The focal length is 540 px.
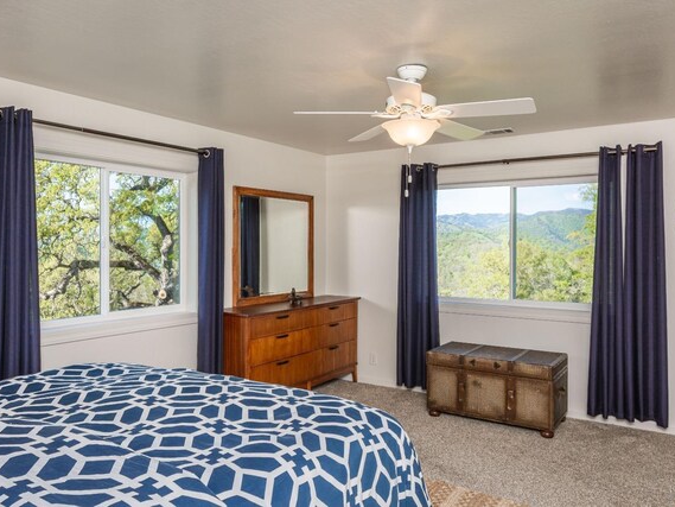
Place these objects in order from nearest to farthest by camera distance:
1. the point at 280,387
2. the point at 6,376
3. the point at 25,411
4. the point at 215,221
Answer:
the point at 25,411 < the point at 280,387 < the point at 6,376 < the point at 215,221

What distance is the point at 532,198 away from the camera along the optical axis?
15.5ft

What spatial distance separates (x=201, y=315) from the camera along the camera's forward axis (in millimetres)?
4046

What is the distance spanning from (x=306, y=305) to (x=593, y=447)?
8.08 feet

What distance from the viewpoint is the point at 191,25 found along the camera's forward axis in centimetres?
229

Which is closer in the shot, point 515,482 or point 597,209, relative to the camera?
point 515,482

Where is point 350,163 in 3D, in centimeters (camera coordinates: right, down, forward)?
(13, -93, 559)

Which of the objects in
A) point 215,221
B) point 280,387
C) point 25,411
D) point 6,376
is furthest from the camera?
point 215,221

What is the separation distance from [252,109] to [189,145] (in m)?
0.72

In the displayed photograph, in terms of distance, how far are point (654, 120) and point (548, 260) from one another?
4.36 ft

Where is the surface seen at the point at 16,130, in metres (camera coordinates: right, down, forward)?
(-1.76, -0.68, 2.94)

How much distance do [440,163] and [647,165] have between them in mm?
1681

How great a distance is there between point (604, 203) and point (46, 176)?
13.0 feet

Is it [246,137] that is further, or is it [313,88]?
[246,137]

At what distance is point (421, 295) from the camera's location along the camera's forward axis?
16.2 ft

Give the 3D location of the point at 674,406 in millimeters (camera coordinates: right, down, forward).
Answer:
(2501, 1136, 4039)

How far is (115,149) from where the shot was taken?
11.8 feet

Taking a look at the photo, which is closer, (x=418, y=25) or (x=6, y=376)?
(x=418, y=25)

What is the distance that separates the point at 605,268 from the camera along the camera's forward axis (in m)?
4.12

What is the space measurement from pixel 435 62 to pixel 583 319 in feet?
8.81

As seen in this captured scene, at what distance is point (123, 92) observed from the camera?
3.30m

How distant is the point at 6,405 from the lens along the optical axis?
7.02ft

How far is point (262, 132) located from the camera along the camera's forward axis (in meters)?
4.49
